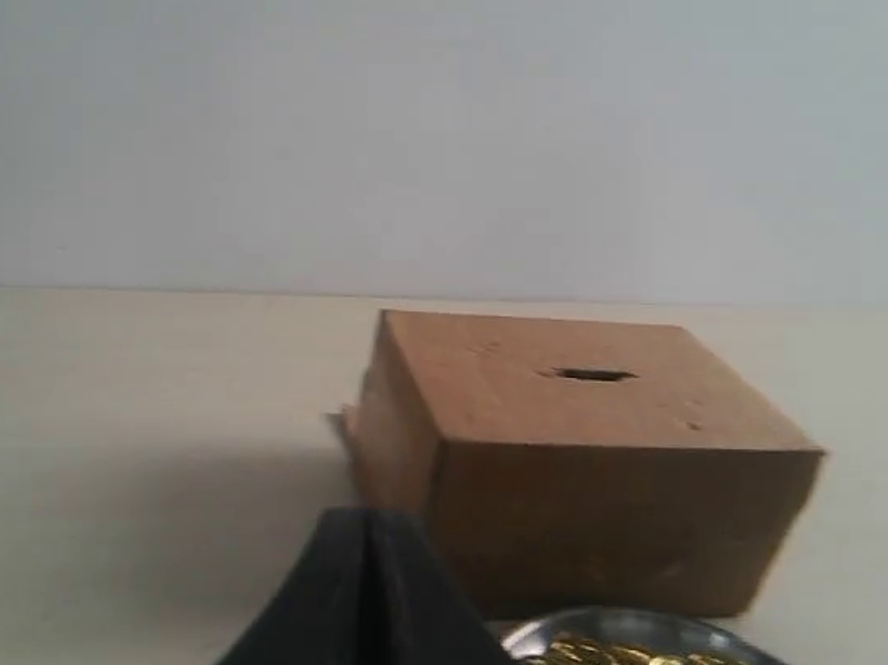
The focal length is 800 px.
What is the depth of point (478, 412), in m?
0.360
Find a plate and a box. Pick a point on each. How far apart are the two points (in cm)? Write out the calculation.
Plate: at (666, 633), depth ≈ 38.7 cm
Box: at (598, 463), depth ≈ 35.5 cm
Offset in the image plane ≈ 9.5 cm
Depth offset = 38.7 - 35.5 = 3.2 cm
Distance = √(offset in the image plane² + depth offset²) = √(9.5² + 3.2²) = 10.0 cm
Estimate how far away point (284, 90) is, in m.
0.621
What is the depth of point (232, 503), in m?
0.439
